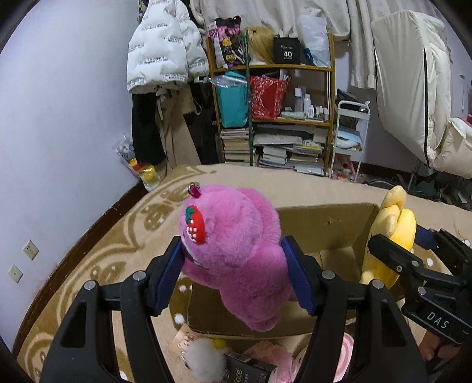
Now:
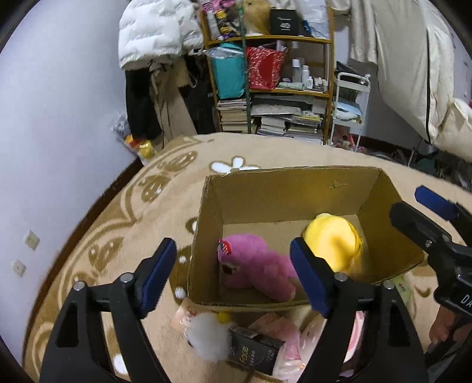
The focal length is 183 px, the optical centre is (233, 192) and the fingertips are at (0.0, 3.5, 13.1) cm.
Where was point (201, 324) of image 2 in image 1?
[198, 348]
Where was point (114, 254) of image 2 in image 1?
[116, 278]
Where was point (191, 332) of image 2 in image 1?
[188, 355]
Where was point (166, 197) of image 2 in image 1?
[169, 228]
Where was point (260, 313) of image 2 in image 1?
[255, 341]
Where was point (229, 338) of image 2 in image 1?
[224, 362]
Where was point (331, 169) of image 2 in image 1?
[326, 208]
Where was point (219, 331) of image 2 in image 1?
[215, 355]
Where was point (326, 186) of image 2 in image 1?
[321, 222]
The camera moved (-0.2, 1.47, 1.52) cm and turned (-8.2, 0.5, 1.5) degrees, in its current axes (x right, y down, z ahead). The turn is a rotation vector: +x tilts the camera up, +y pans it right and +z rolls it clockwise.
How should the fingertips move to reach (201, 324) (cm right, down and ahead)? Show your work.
Same point in image 1: (198, 348)
Lens distortion: too large to triangulate
Estimated depth ≈ 15.7 cm
Right of the camera ≈ -3.4 cm
Down from the camera ≈ 14.3 cm
From the fingertips = (right, down, depth) − fingertips = (-3.4, 14.3, 15.7) − (0.0, 3.5, 13.1) = (-3.4, 10.8, 2.6) cm
Between the fingers? no
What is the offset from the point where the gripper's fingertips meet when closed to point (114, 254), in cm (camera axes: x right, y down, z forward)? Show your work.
Same point in image 1: (116, 278)
Lens distortion: too large to triangulate
Estimated depth ≈ 26.6 cm
Right of the camera ≈ -21.6 cm
Down from the camera ≈ 11.4 cm
From the fingertips = (right, down, depth) − fingertips = (-21.6, 11.4, 26.6) − (0.0, 3.5, 13.1) = (-21.6, 7.9, 13.5) cm
Between the fingers? no
